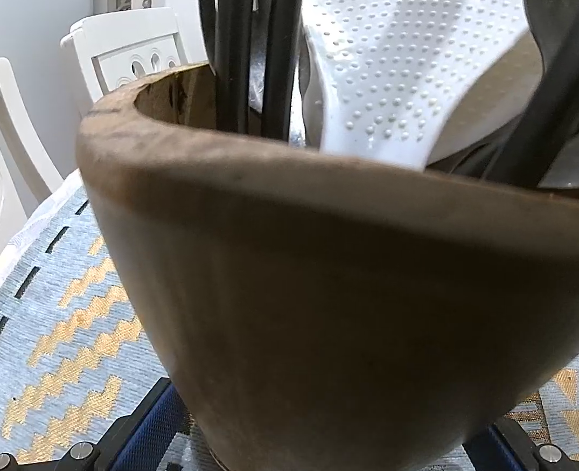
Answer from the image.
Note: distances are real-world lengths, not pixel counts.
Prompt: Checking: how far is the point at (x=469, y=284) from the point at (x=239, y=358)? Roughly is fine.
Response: 3 cm

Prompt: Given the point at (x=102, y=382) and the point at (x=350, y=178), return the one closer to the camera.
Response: the point at (x=350, y=178)

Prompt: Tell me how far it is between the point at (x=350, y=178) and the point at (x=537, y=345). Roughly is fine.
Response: 3 cm

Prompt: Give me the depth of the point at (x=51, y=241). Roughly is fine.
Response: 19 cm

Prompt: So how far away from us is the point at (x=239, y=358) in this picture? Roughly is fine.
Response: 4 cm

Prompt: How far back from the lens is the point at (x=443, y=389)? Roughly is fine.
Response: 4 cm

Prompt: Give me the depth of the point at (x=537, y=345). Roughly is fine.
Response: 3 cm

